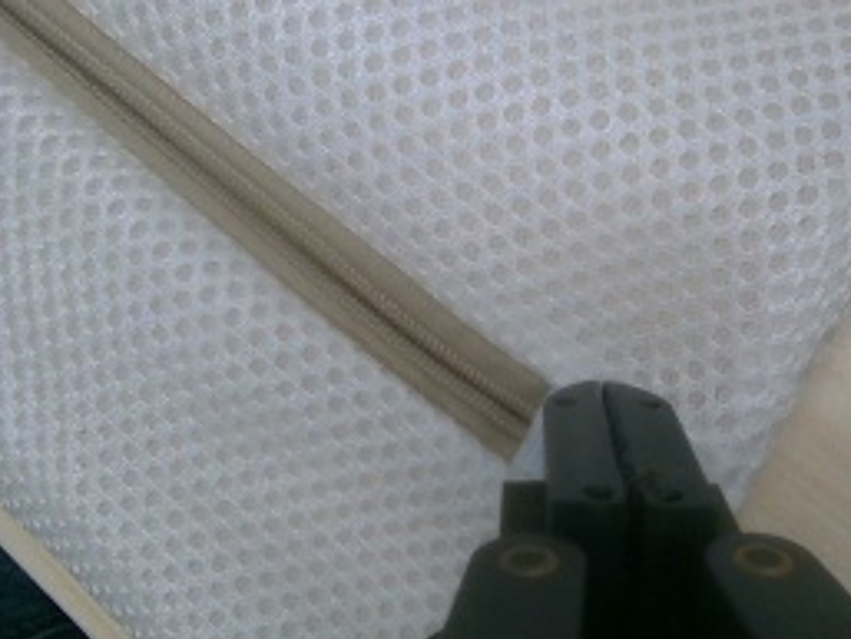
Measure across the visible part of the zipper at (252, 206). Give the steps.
True size ≈ 1.2 cm
Opposite edges: (230, 235), (276, 177)
Size in pixels = √((276 − 230)² + (235 − 177)²) = 74 px
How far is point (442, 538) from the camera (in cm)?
9.8
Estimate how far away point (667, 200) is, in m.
0.10
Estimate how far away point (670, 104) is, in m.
0.11
